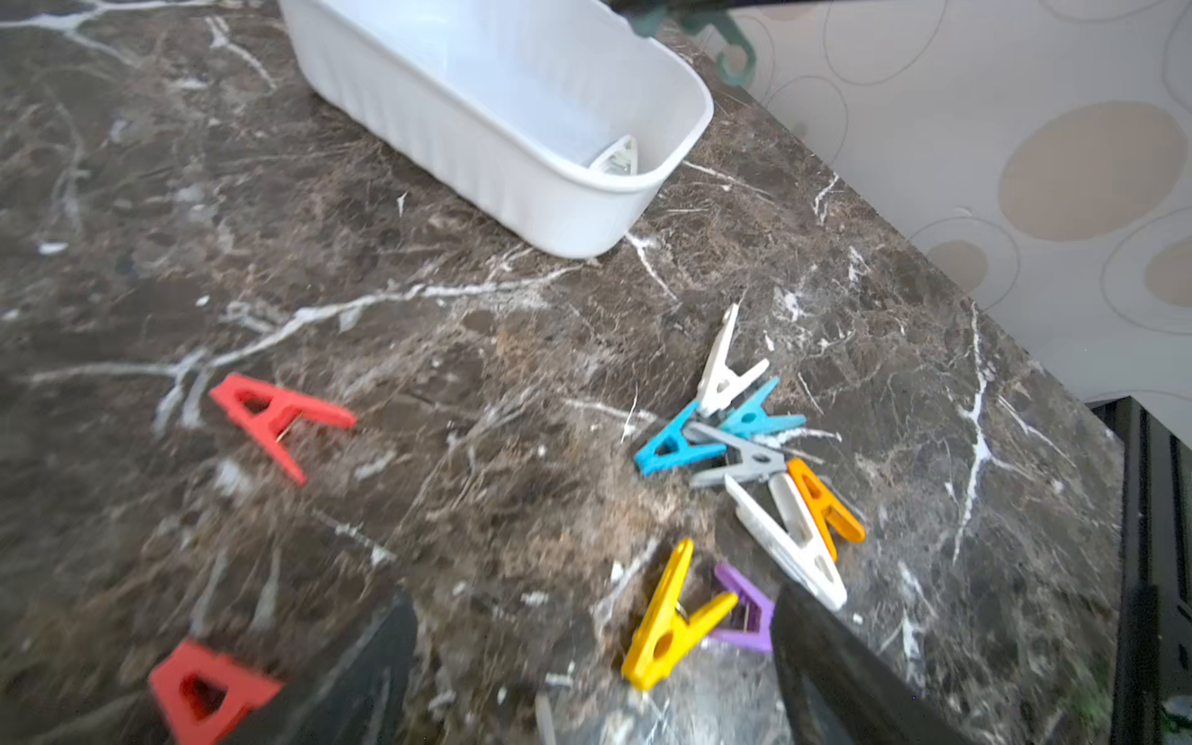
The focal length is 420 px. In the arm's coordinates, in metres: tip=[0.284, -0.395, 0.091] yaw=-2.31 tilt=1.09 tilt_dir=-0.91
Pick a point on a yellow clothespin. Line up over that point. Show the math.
Yellow clothespin: pixel (664, 637)
Where the gripper would land: (526, 632)
Error right in the picture: about 0.053 m
Error up in the picture: about -0.002 m
Picture right, in the arm's axes = (cos(yaw), sin(yaw)) = (cos(-2.31), sin(-2.31)) = (-0.674, -0.739)
Picture up, in the arm's axes = (-sin(yaw), cos(yaw)) = (0.739, -0.674)
Move = error right * picture right + error up * picture up = 0.053 * (-0.674, -0.739) + (-0.002) * (0.739, -0.674) = (-0.037, -0.038) m
Goal = tip + move = (0.284, -0.395) + (-0.037, -0.038) = (0.247, -0.433) m
Length of the move = sqrt((-0.037)^2 + (-0.038)^2) = 0.053 m
Lined up to begin with (within 0.02 m)? 0.053 >= 0.02, so no
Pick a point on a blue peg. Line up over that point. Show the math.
Blue peg: pixel (668, 451)
Where the gripper would land: (526, 632)
Error right in the picture: about 0.066 m
Error up in the picture: about 0.075 m
Picture right, in the arm's axes = (cos(yaw), sin(yaw)) = (cos(-2.31), sin(-2.31)) = (-0.674, -0.739)
Picture up, in the arm's axes = (-sin(yaw), cos(yaw)) = (0.739, -0.674)
Move = error right * picture right + error up * picture up = 0.066 * (-0.674, -0.739) + 0.075 * (0.739, -0.674) = (0.011, -0.099) m
Goal = tip + move = (0.284, -0.395) + (0.011, -0.099) = (0.295, -0.494) m
Length of the move = sqrt(0.011^2 + (-0.099)^2) = 0.100 m
Lined up to begin with (within 0.02 m)? 0.100 >= 0.02, so no
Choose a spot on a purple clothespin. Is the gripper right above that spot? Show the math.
Purple clothespin: pixel (751, 637)
Where the gripper would land: (526, 632)
Error right in the picture: about 0.092 m
Error up in the picture: about -0.001 m
Picture right, in the arm's axes = (cos(yaw), sin(yaw)) = (cos(-2.31), sin(-2.31)) = (-0.674, -0.739)
Picture up, in the arm's axes = (-sin(yaw), cos(yaw)) = (0.739, -0.674)
Move = error right * picture right + error up * picture up = 0.092 * (-0.674, -0.739) + (-0.001) * (0.739, -0.674) = (-0.063, -0.067) m
Goal = tip + move = (0.284, -0.395) + (-0.063, -0.067) = (0.221, -0.462) m
Length of the move = sqrt((-0.063)^2 + (-0.067)^2) = 0.092 m
Lined up (within 0.02 m)? 0.092 >= 0.02, so no
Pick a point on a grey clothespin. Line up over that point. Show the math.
Grey clothespin: pixel (763, 461)
Where the gripper would land: (526, 632)
Error right in the picture: about 0.118 m
Error up in the picture: about 0.074 m
Picture right, in the arm's axes = (cos(yaw), sin(yaw)) = (cos(-2.31), sin(-2.31)) = (-0.674, -0.739)
Picture up, in the arm's axes = (-sin(yaw), cos(yaw)) = (0.739, -0.674)
Move = error right * picture right + error up * picture up = 0.118 * (-0.674, -0.739) + 0.074 * (0.739, -0.674) = (-0.025, -0.137) m
Goal = tip + move = (0.284, -0.395) + (-0.025, -0.137) = (0.259, -0.532) m
Length of the move = sqrt((-0.025)^2 + (-0.137)^2) = 0.139 m
Lined up to begin with (within 0.02 m)? 0.139 >= 0.02, so no
